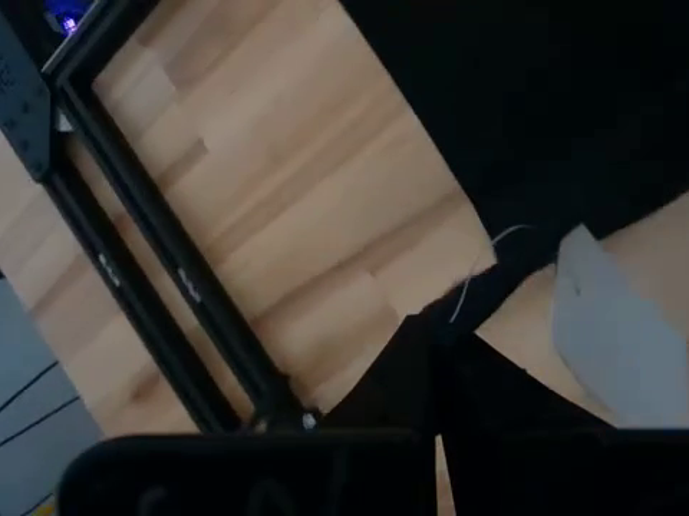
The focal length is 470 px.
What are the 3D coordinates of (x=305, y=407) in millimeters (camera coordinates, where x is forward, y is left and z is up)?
(341, 28, -109)

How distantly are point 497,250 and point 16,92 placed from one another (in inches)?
26.09

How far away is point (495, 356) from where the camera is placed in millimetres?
81

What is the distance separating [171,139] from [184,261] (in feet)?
0.304

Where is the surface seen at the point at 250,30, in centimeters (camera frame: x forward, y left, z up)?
(32.7, 6.4, 15.6)

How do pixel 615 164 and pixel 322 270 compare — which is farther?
pixel 322 270

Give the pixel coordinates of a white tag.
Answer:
[617, 344]

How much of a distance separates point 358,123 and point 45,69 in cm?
24.8

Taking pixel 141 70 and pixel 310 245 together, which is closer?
pixel 310 245

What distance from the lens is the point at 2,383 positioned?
1.779 m

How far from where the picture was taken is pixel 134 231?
37.8 centimetres

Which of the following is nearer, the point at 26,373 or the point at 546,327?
the point at 546,327

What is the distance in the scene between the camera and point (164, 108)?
1.183 feet

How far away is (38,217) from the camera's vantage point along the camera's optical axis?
1.350 feet

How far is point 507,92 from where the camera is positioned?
0.824 feet

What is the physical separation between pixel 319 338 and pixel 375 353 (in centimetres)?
4.2

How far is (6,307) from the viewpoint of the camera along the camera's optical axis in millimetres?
1717

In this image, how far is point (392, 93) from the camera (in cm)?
29.5
